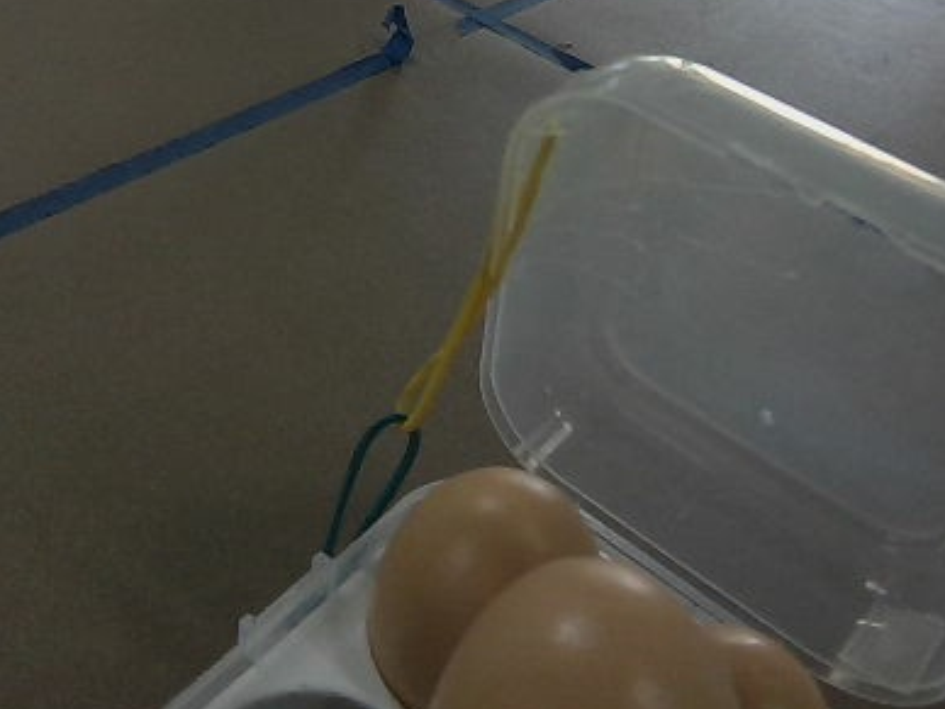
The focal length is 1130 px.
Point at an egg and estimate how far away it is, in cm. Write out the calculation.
Pixel: (585, 678)
Edges: (446, 670), (727, 670)
Span in the image = 727 - 446 = 281 px
Actual span: about 3.9 cm
Distance = focal length * actual span / span in the image = 1130 * 3.9 / 281 = 15.7 cm
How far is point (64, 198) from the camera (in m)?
0.345
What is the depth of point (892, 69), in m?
0.532
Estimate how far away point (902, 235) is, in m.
0.156
